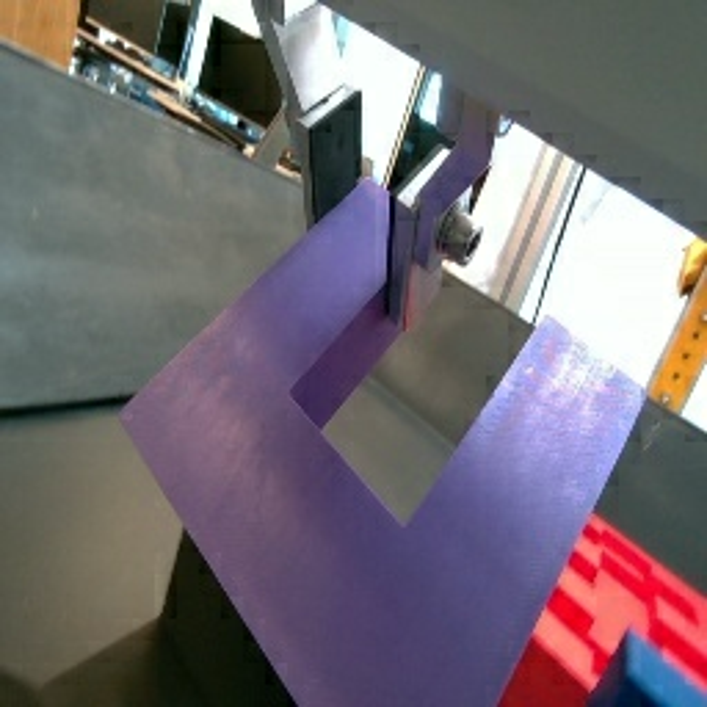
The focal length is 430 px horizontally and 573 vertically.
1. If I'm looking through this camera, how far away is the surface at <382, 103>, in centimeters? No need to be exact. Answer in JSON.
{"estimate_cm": 274}
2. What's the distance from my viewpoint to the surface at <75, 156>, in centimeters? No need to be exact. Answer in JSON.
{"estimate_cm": 33}
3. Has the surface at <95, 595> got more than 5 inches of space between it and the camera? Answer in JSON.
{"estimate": true}
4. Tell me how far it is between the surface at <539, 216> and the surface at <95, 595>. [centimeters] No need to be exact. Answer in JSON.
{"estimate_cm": 62}
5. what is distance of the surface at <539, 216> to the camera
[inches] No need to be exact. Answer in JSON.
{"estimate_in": 24}
